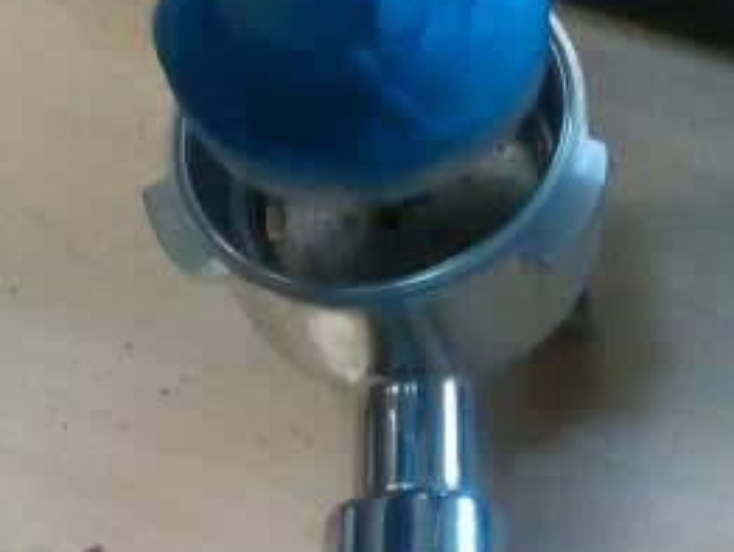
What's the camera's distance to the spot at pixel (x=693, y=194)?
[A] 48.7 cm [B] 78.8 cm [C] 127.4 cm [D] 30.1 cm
[D] 30.1 cm
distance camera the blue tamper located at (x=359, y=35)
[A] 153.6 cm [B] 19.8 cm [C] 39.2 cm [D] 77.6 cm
[B] 19.8 cm
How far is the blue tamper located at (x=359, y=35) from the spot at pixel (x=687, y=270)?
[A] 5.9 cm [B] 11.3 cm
[B] 11.3 cm
